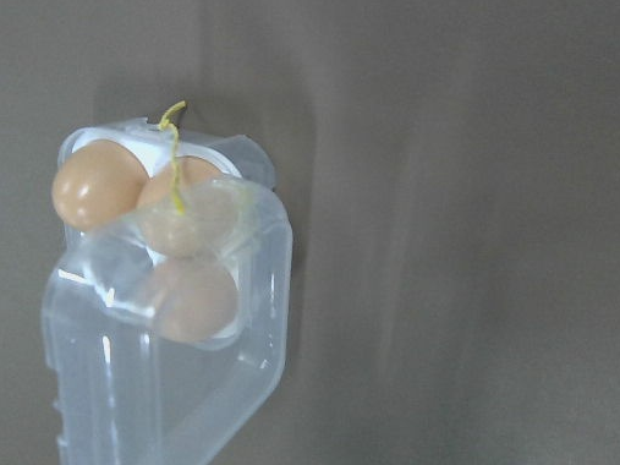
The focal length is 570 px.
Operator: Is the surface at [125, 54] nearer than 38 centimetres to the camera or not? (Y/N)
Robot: Y
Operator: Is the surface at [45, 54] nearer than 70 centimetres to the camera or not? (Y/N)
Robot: Y
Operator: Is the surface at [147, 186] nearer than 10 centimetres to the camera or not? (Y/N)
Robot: N
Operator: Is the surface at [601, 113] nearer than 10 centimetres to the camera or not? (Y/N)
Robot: N
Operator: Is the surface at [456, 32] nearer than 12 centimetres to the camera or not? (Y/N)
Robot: N
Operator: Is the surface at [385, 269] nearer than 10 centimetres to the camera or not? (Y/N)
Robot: N
